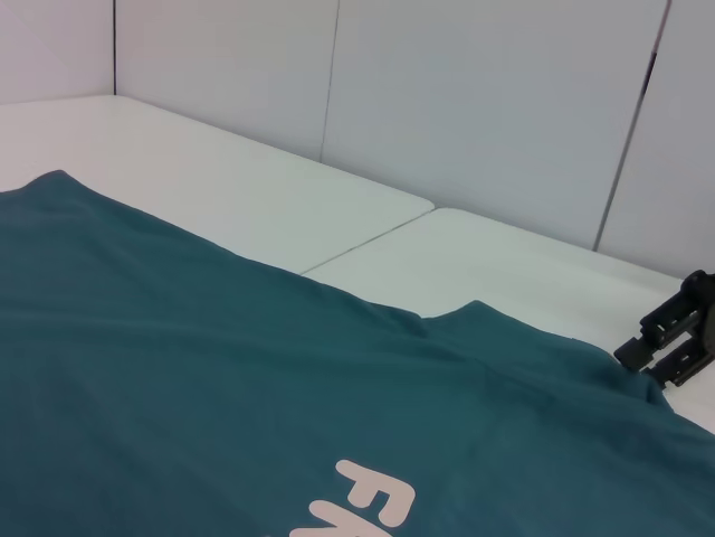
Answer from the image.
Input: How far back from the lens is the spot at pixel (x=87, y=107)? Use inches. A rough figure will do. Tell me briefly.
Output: In this image, the depth of the spot at pixel (x=87, y=107) is roughly 40 inches.
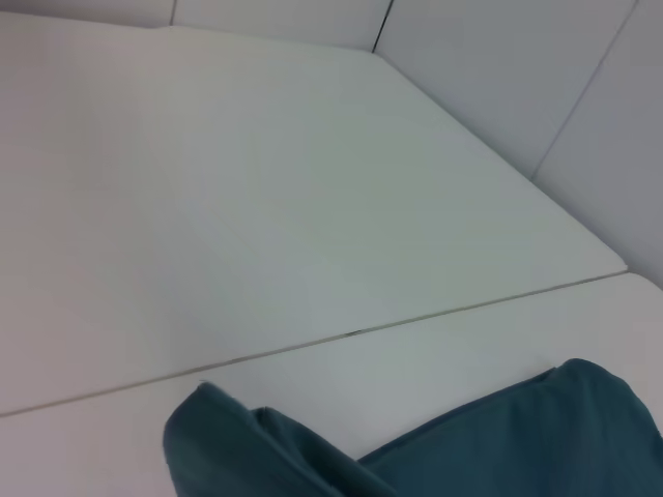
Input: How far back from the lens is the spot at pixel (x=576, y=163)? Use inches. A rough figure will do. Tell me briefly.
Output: In this image, the depth of the spot at pixel (x=576, y=163) is roughly 34 inches.
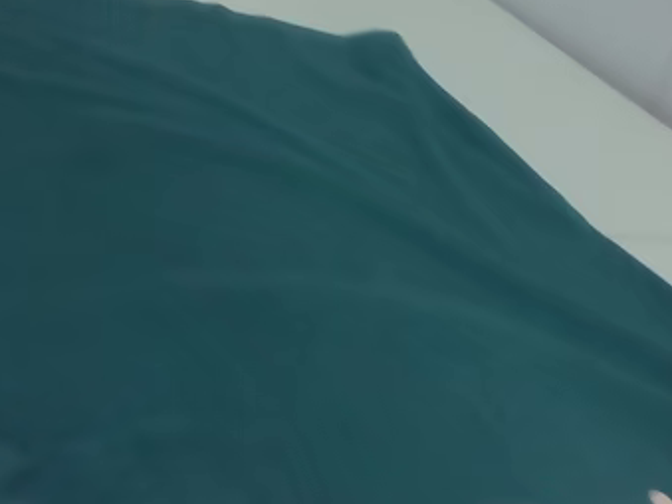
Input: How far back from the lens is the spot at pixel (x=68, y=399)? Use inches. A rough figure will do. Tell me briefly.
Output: In this image, the depth of the spot at pixel (x=68, y=399) is roughly 16 inches.
